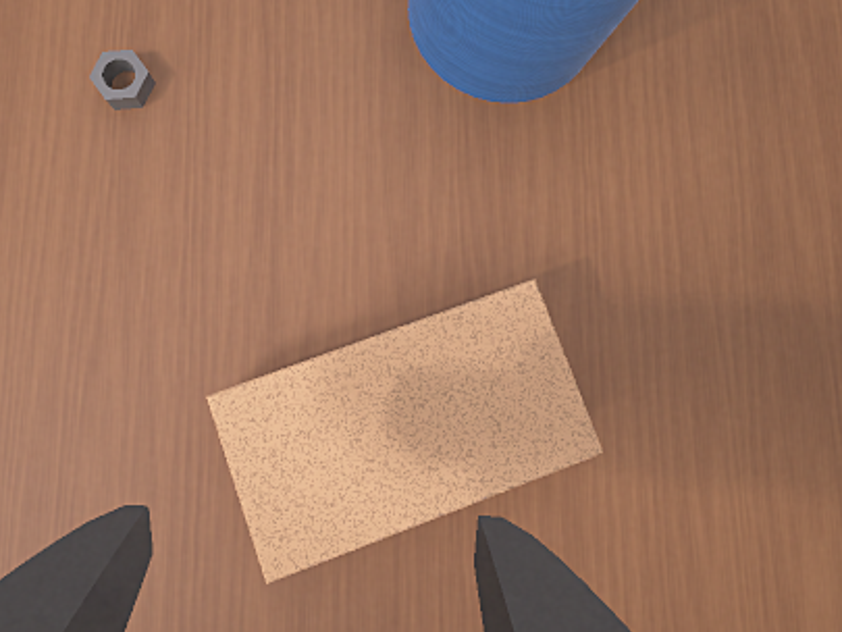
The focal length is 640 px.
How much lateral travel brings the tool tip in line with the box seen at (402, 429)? Right 21mm
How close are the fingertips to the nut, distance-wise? 197mm
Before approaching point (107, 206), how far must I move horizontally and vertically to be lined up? Left 91mm, then up 37mm
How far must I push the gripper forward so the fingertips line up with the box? 70mm
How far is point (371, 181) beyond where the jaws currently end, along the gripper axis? 144mm
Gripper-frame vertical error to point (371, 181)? Up 45mm
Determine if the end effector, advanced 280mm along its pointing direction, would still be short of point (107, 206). Nope
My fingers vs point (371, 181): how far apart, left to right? Right 11mm
